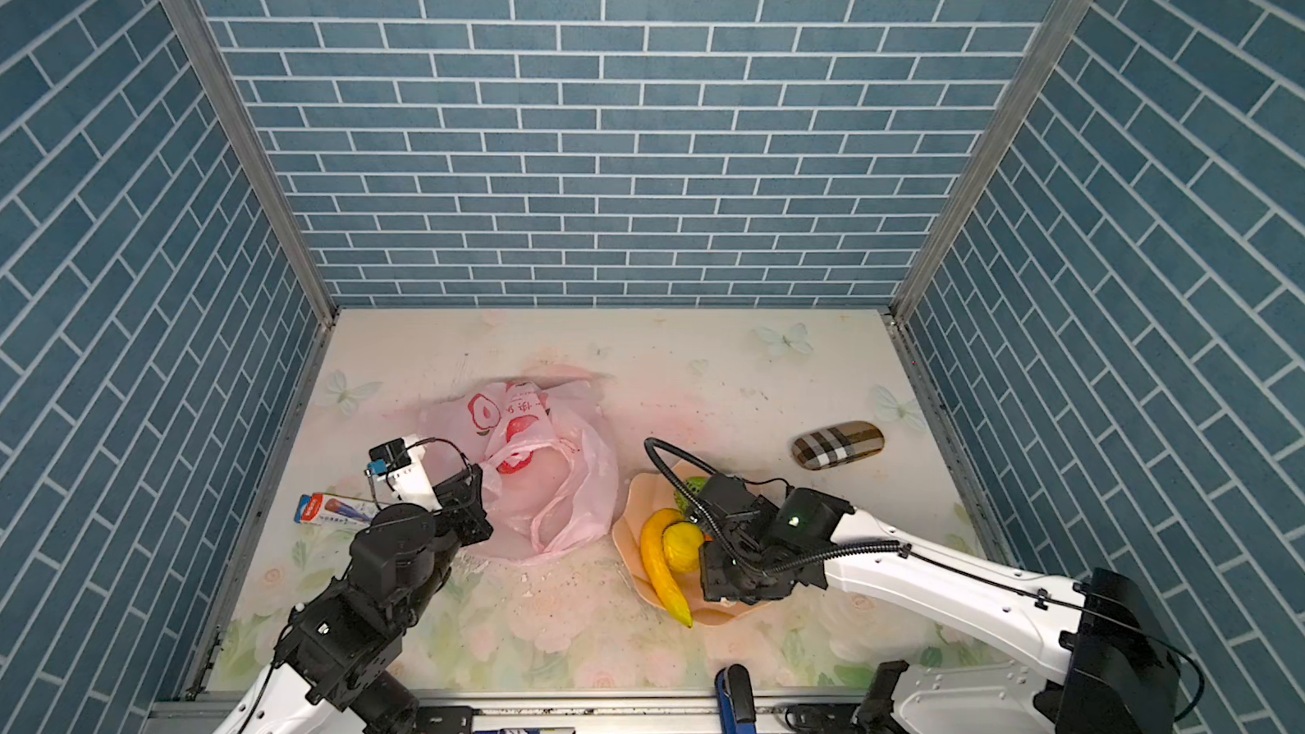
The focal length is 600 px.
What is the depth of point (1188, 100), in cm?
67.0
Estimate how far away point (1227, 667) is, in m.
0.632
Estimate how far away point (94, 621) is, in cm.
68.3
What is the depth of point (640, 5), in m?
0.825
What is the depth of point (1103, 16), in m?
0.792
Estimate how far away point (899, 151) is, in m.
1.002
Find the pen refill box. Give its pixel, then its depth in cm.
(309, 506), 94.1 cm
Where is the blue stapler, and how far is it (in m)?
(734, 681), 0.764 m
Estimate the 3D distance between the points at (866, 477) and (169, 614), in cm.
104.5
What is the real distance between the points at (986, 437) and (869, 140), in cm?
53.4
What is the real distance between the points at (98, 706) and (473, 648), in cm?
42.5
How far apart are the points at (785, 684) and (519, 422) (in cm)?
50.5
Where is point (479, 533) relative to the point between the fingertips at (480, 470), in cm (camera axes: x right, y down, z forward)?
1.6, 5.2, -9.4
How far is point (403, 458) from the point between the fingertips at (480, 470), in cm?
12.6
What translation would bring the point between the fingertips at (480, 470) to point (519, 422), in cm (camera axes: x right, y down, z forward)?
3.1, -4.4, 14.9
